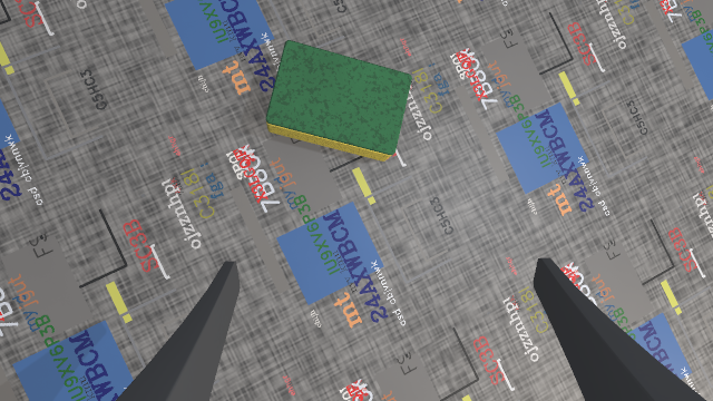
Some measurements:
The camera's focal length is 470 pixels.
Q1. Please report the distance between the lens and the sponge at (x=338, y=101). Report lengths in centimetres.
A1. Approx. 33.3 cm

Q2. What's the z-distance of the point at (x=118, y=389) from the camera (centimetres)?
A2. Approx. 32.8 cm

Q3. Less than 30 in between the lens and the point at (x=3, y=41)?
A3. Yes

